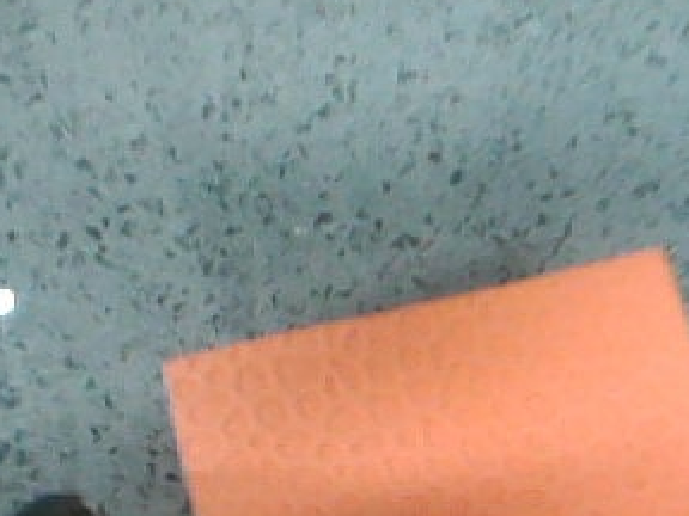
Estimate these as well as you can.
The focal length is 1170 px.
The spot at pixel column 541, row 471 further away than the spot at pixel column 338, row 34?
No.
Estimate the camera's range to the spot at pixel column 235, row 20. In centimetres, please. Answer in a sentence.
The depth of the spot at pixel column 235, row 20 is 20.8 centimeters.
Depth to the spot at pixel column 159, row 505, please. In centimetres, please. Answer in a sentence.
Relative to the camera, the spot at pixel column 159, row 505 sits at a depth of 18.2 centimeters.
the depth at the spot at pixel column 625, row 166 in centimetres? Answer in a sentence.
Seen from the camera, the spot at pixel column 625, row 166 lies at a depth of 20.0 centimeters.
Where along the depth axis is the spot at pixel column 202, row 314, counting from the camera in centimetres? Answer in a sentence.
The picture puts the spot at pixel column 202, row 314 at a depth of 19.2 centimeters.
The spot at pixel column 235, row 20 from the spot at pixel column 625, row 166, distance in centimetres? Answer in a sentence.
The distance from the spot at pixel column 235, row 20 to the spot at pixel column 625, row 166 is 7.2 centimeters.
